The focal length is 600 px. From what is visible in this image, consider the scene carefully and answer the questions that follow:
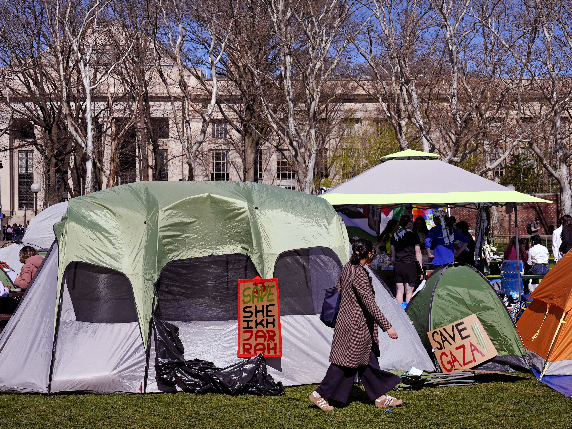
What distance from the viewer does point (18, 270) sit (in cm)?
1359

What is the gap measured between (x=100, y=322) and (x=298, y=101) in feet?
66.7

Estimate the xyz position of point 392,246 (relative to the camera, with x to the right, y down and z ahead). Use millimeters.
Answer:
(1797, 549, 10151)

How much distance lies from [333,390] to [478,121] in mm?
16500

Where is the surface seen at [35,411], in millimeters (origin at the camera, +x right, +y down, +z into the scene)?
(-2473, 1947, 5855)

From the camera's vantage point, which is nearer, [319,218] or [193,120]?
[319,218]

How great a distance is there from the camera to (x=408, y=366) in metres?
7.14

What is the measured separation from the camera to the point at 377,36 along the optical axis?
20434 millimetres

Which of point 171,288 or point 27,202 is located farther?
point 27,202

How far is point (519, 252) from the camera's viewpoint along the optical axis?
14.0 meters

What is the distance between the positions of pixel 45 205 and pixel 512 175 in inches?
1143

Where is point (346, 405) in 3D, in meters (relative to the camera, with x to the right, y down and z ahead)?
(0.62, 1.96, 6.14)

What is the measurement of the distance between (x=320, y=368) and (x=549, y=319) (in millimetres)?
2833

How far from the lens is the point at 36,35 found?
76.7ft

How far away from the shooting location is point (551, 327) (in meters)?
7.09

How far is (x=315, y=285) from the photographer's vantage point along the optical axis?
7.39 metres

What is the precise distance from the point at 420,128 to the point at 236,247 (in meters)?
13.1

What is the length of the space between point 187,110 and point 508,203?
13.8 meters

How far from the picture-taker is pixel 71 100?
28.0 m

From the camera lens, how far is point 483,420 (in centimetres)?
564

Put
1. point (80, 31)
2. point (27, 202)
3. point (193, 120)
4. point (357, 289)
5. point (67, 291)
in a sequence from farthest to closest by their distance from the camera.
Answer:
point (27, 202)
point (193, 120)
point (80, 31)
point (67, 291)
point (357, 289)

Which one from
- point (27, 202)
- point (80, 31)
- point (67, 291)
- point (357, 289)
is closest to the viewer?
point (357, 289)

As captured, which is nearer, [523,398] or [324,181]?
[523,398]
